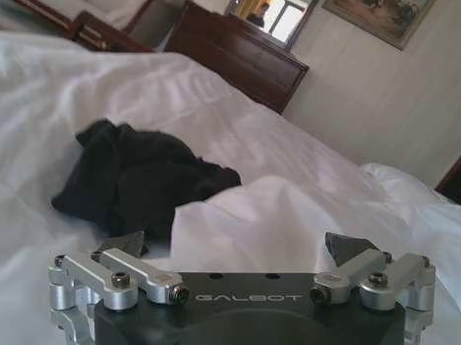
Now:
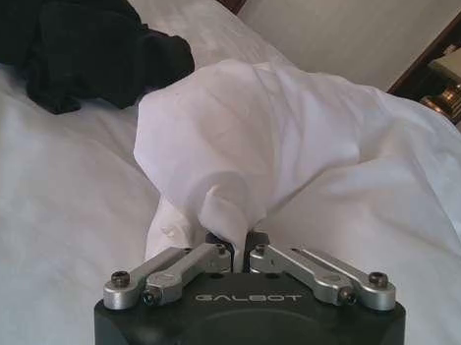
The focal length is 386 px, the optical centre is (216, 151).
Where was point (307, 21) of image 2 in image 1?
[354, 107]
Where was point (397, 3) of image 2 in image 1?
[445, 83]
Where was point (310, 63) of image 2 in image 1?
[362, 147]
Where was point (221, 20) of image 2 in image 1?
[268, 127]
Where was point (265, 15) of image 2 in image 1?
[313, 105]
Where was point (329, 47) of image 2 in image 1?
[380, 131]
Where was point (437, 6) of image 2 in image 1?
out of view
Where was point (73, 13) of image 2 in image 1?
[143, 175]
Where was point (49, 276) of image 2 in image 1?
out of view
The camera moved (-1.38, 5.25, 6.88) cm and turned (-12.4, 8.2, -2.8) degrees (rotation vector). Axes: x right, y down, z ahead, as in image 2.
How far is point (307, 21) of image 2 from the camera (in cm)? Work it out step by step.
In image 1: (354, 107)
Lens distortion: small
Without the rotation = (354, 107) rotated by (12.4, -8.2, 2.8) degrees = (303, 28)
Disparity in y = 28 - 21 = 7 px, too small to triangulate
Depth by eye ~ 347.6 cm
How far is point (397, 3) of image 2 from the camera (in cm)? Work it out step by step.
In image 1: (445, 83)
Lens distortion: small
Without the rotation = (445, 83) rotated by (12.4, -8.2, 2.8) degrees = (391, 11)
Disparity in y = 11 - 3 = 8 px, too small to triangulate
Depth by eye ~ 334.8 cm
